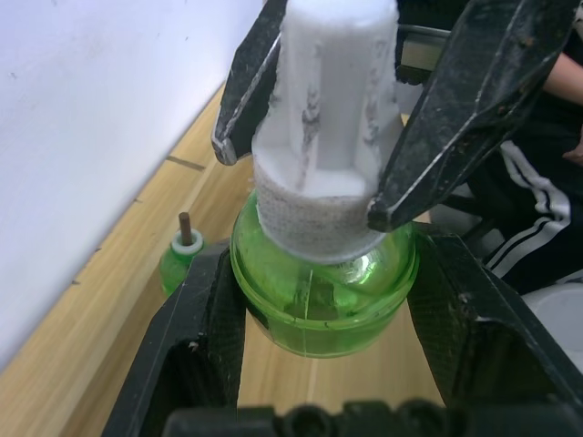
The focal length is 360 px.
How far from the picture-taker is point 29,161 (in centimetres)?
22.5

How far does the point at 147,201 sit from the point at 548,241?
0.81 m

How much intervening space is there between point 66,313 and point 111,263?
5.2cm

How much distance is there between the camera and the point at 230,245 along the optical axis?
0.08 meters

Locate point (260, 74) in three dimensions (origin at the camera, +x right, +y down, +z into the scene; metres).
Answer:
(-0.006, -0.028, 0.070)

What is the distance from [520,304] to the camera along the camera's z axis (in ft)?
0.21

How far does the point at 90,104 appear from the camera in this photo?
10.51 inches

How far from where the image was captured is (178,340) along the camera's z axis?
0.06 metres

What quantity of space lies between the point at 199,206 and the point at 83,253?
0.355 ft

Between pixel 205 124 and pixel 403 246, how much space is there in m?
0.41

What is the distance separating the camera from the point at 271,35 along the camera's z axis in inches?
2.86

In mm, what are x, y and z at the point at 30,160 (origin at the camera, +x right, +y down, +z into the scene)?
(-163, -36, 225)

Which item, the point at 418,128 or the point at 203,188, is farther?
the point at 203,188

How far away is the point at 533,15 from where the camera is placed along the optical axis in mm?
60

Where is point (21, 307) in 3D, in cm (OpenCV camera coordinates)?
(-18.8, 6.4, 25.0)

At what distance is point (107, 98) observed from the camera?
0.935ft

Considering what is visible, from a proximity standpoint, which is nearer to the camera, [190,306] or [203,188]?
[190,306]

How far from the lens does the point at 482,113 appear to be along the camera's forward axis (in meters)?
0.06

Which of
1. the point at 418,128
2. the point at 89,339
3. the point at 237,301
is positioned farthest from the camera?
the point at 89,339

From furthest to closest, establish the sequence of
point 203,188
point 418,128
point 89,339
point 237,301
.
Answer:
point 203,188 > point 89,339 > point 237,301 > point 418,128

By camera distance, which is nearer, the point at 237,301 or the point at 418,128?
the point at 418,128
